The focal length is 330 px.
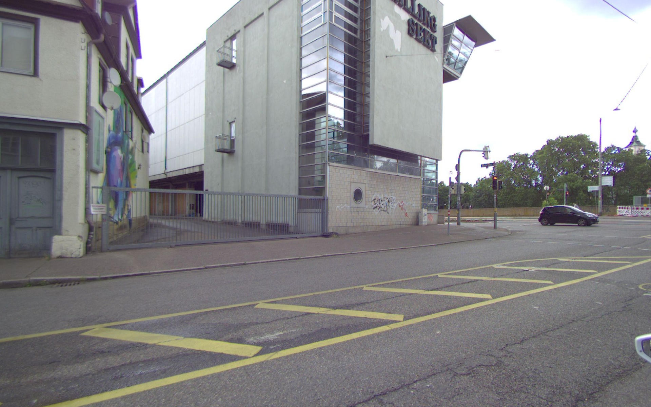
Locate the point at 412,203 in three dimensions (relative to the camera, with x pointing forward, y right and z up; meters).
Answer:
(23.56, 5.97, 0.18)

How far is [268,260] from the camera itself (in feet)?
31.5

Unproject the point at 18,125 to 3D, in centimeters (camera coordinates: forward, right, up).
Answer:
(895, -828, 208)

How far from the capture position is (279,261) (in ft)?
30.2

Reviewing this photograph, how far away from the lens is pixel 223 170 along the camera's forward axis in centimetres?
2530

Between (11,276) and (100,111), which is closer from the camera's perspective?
(11,276)

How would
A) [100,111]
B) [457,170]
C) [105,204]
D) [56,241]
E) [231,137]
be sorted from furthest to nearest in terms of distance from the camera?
1. [457,170]
2. [231,137]
3. [105,204]
4. [100,111]
5. [56,241]

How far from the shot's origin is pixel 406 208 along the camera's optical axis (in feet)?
75.5

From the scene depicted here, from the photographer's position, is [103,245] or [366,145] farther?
[366,145]

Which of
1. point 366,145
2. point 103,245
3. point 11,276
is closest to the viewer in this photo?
point 11,276

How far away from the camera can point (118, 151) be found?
14723 mm

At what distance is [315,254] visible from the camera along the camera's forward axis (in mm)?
10737

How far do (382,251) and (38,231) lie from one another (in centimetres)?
1009

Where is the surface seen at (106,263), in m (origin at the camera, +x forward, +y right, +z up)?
(8.47, -5.63, -1.39)

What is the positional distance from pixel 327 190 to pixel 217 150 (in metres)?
12.3

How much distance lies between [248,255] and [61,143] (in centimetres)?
597

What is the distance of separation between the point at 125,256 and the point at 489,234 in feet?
50.9

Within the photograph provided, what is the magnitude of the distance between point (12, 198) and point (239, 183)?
47.8 ft

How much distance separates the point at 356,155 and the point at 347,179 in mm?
1591

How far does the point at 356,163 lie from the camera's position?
1944 cm

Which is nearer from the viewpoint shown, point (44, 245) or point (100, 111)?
point (44, 245)

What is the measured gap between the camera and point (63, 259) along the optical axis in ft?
28.2

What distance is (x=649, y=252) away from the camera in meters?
9.78
